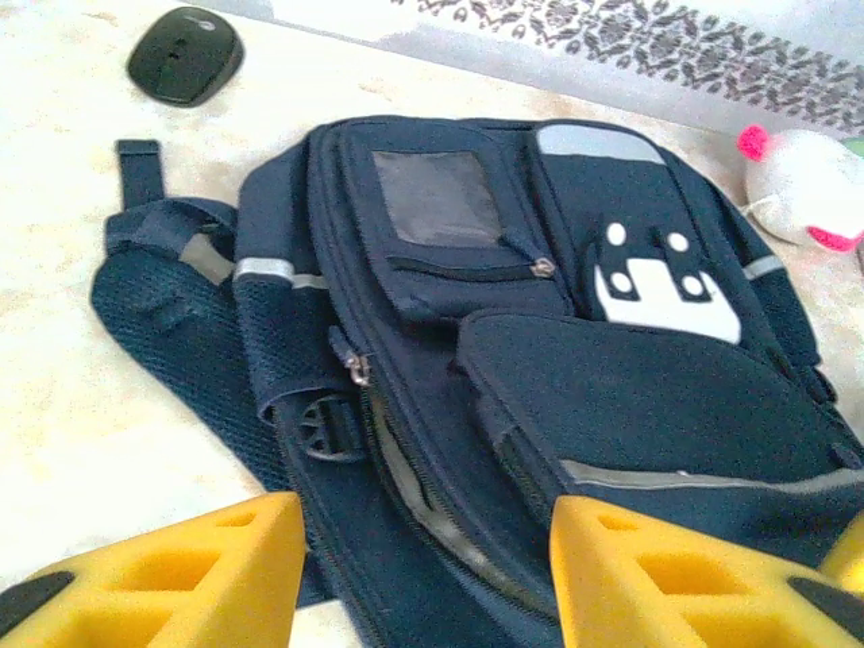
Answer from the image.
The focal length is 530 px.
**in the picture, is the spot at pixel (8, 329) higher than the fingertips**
yes

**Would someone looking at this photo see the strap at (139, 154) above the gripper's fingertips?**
yes

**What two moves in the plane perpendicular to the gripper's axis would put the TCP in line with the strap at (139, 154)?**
18.9 cm left; 2.3 cm up

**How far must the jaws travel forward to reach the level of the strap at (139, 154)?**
28.9 cm

